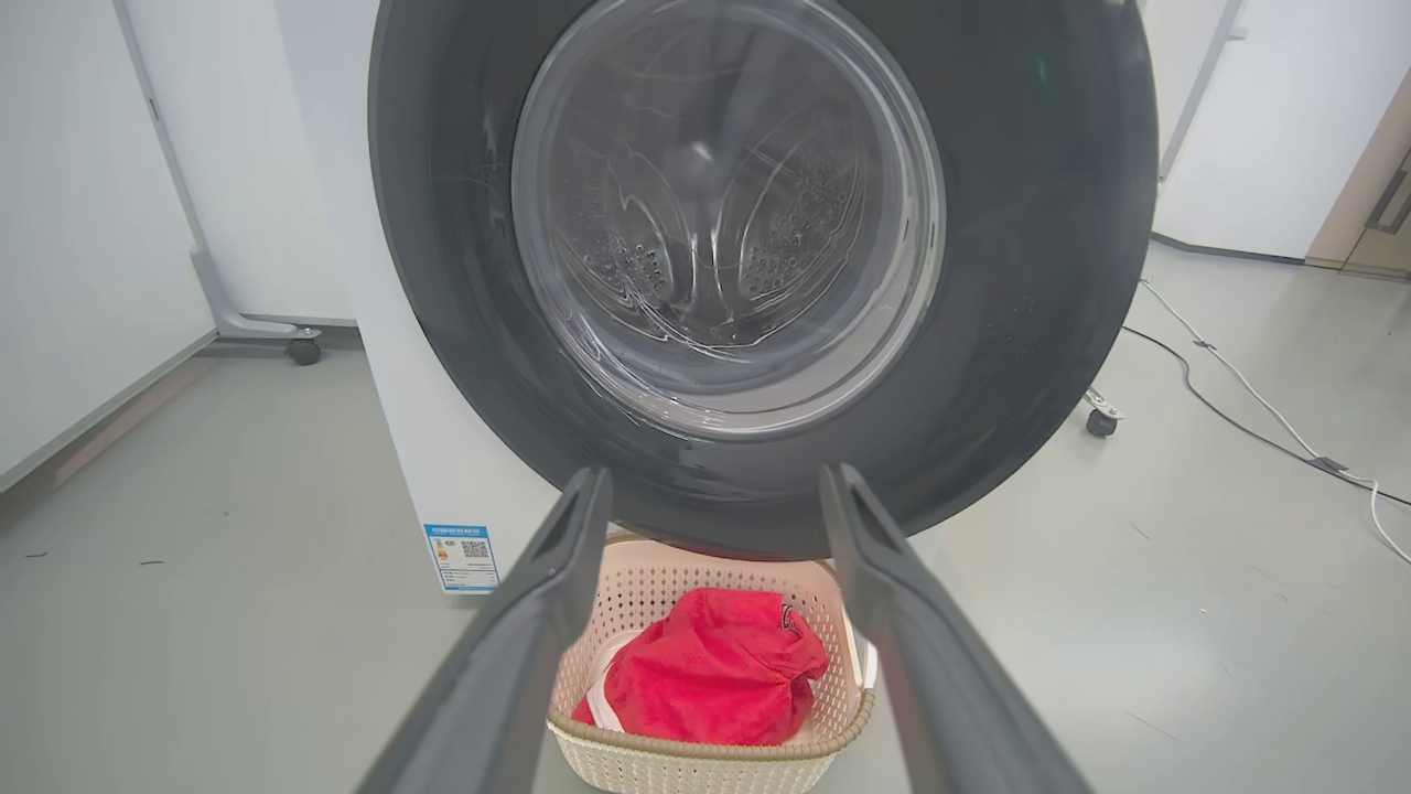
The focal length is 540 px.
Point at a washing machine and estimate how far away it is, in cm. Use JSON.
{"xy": [742, 229], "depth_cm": 38.0}
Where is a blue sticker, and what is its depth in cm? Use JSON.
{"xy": [463, 555], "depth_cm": 53.4}
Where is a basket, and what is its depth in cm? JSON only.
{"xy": [629, 764], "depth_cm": 33.9}
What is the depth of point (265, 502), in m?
0.687
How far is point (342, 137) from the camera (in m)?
0.315
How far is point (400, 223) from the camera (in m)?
0.322
